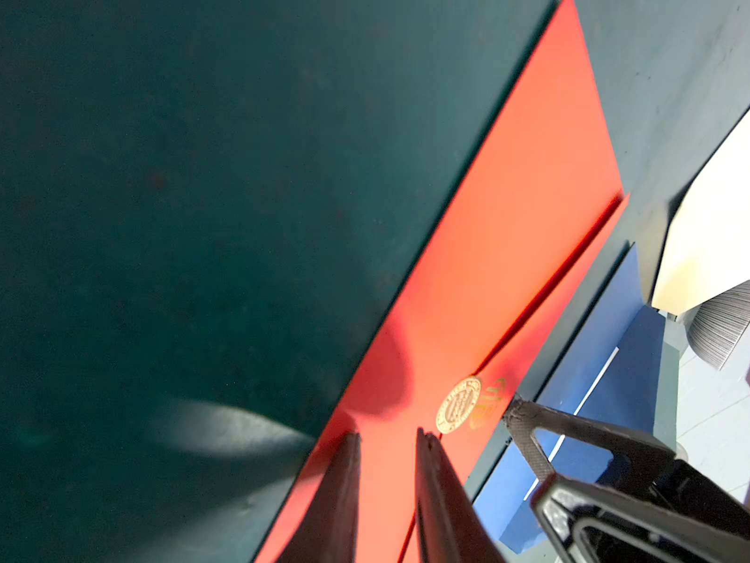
TCP to the envelope at (537, 204), side/vertical/depth components? [inches] right 2.0, up 2.3, forward 1.7
gripper pushed 2.9 inches where it points... still short of the round gold sticker at (459, 403)? No.
Verify: TCP axis passes within 2 inches of the round gold sticker at (459, 403). Yes.
